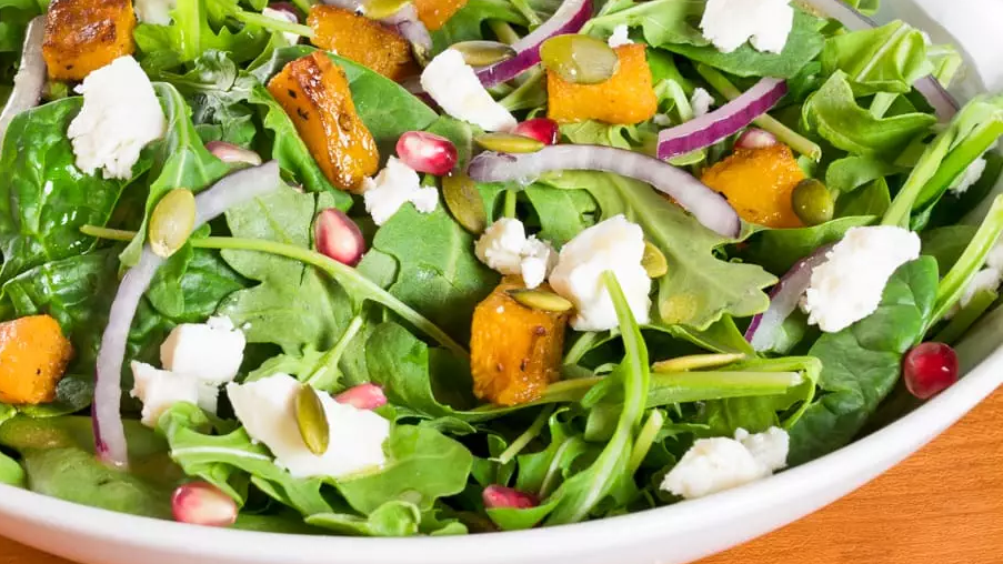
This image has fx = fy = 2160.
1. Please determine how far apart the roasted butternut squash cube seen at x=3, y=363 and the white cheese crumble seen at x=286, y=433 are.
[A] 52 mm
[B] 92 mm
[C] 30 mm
[A]
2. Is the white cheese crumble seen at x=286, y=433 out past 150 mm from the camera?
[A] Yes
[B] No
[A]
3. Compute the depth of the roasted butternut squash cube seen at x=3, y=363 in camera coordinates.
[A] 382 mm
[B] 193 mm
[A]
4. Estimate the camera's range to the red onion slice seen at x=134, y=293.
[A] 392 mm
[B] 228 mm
[A]
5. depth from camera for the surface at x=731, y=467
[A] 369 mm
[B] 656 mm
[A]
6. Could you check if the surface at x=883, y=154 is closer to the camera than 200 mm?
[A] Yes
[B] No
[B]
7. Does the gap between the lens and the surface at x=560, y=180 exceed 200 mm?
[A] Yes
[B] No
[A]
